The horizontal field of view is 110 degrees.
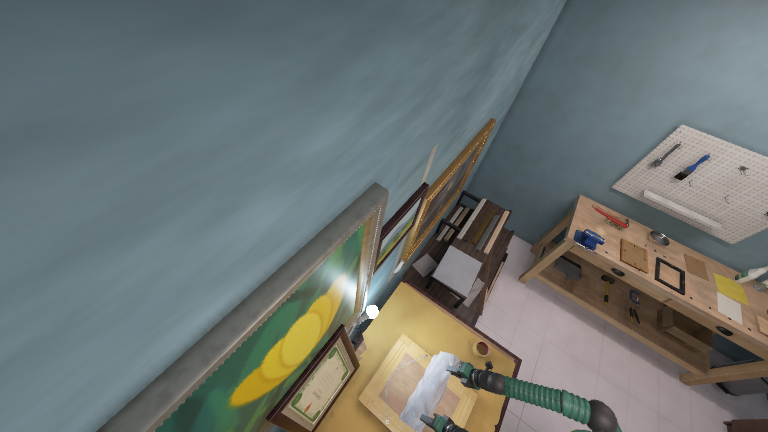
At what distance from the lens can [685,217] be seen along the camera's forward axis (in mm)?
2165

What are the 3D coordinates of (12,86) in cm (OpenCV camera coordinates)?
(-21.9, -7.6, 16.1)

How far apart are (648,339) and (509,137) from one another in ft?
7.19

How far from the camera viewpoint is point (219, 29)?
0.23 m

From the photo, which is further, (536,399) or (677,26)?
(677,26)

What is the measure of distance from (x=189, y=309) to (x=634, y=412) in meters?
3.38

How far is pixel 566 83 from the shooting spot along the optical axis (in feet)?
6.92

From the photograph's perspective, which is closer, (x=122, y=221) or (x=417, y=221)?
(x=122, y=221)

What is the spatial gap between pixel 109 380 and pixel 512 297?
3.01 meters

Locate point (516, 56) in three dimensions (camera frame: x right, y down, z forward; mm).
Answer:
(689, -830, 1415)

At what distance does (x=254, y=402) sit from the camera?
0.78 m

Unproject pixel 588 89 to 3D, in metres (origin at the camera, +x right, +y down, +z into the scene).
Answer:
(1.544, -0.955, 2.053)

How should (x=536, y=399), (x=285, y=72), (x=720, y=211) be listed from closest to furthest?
(x=285, y=72) → (x=536, y=399) → (x=720, y=211)

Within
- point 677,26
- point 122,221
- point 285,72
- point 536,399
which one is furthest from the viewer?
point 677,26

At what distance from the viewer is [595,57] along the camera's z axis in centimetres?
192.3

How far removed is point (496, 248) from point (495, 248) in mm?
11

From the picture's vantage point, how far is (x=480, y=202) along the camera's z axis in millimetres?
2713

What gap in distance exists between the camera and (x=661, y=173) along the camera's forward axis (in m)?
2.08

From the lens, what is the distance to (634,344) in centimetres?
263.6

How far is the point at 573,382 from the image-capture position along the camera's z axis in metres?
2.36

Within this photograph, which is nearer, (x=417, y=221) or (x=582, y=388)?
(x=417, y=221)

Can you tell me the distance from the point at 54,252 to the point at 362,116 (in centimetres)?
41.4

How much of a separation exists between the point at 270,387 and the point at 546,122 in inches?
105.33
